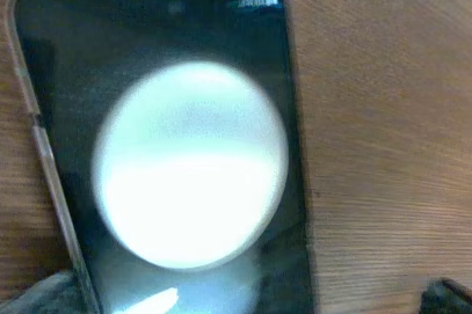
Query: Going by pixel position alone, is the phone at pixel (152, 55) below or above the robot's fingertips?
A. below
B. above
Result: B.
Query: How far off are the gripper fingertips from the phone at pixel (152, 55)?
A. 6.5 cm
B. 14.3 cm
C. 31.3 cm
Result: A.
